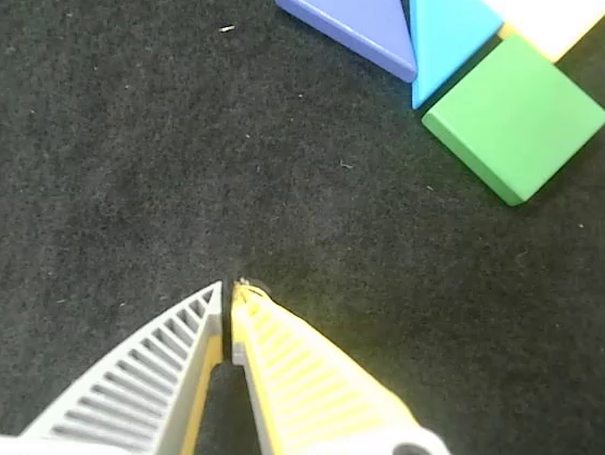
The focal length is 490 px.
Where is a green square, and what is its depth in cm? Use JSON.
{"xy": [515, 118], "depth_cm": 13.4}
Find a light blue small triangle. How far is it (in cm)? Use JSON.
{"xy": [452, 23], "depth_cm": 13.9}
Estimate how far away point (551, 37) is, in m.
0.138
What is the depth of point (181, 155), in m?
0.145
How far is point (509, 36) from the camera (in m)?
0.140
